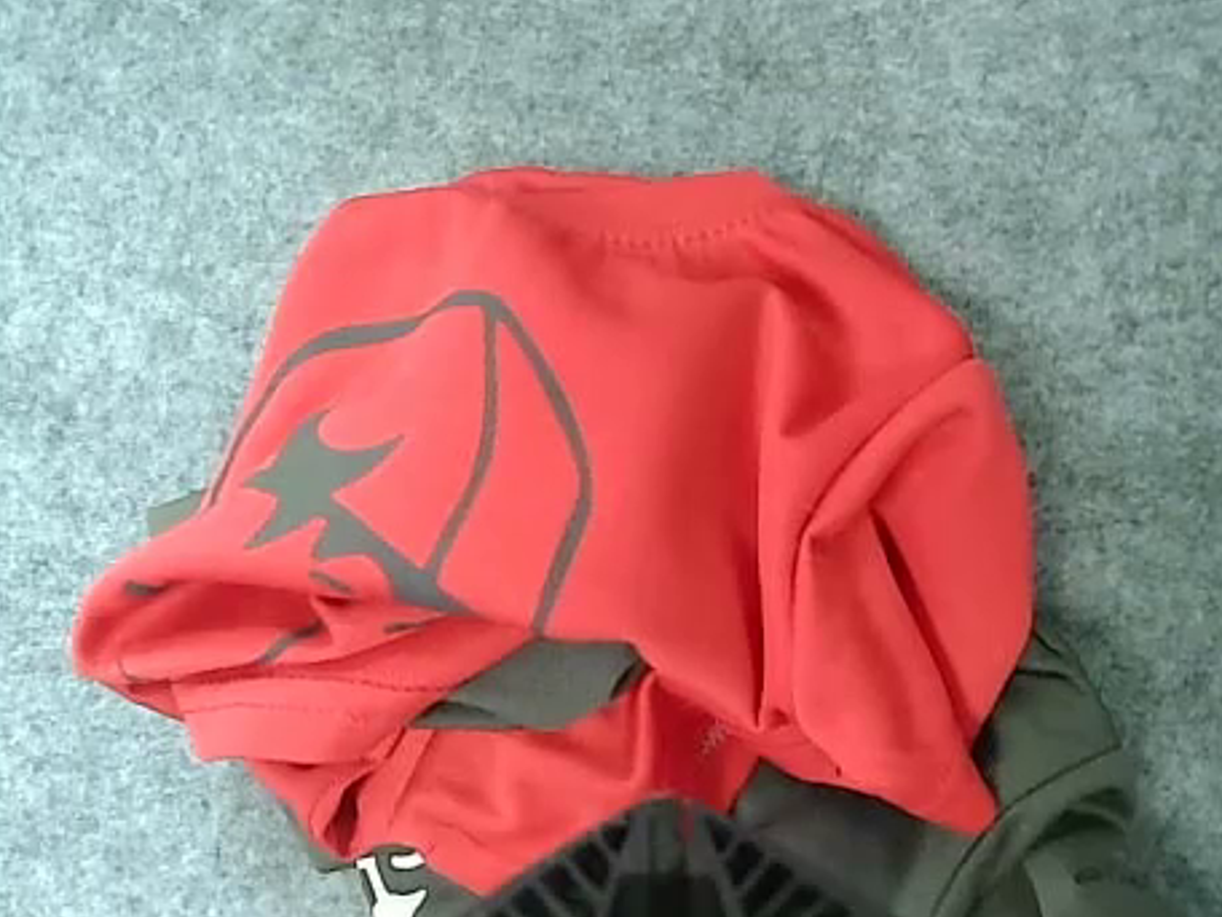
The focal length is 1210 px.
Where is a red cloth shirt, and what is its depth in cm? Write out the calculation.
Location: (671, 419)
Opposite edges: (104, 578), (1022, 466)
Apparent span = √((1022 − 104)² + (578 − 466)²) = 925 px
True span ≈ 18.0 cm
Distance = focal length × true span ÷ apparent span = 1210 × 18.0 ÷ 925 = 23.5 cm
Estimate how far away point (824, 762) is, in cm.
25.5
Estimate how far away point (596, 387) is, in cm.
22.8
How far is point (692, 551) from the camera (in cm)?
22.2
